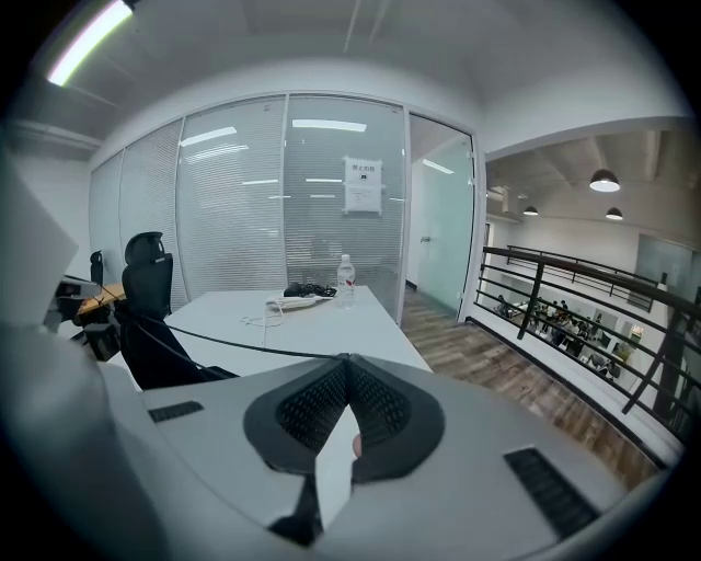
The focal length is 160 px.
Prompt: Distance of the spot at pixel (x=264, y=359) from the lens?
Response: Looks like 37.6 centimeters.

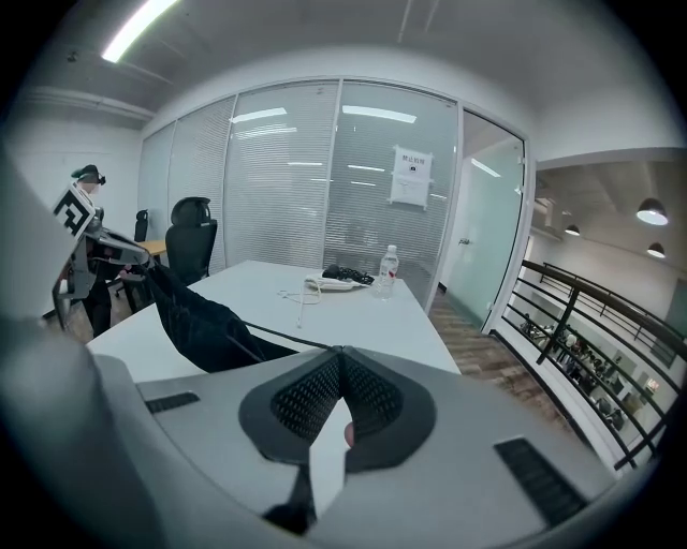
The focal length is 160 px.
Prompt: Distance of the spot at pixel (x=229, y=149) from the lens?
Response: Looks like 117.0 centimeters.

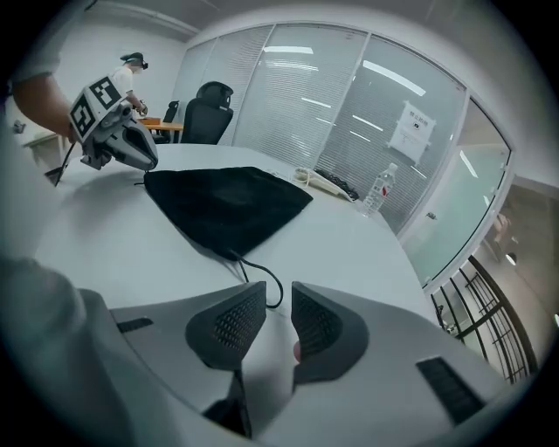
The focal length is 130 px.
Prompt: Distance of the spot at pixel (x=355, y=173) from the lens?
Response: Looks like 106.4 centimeters.

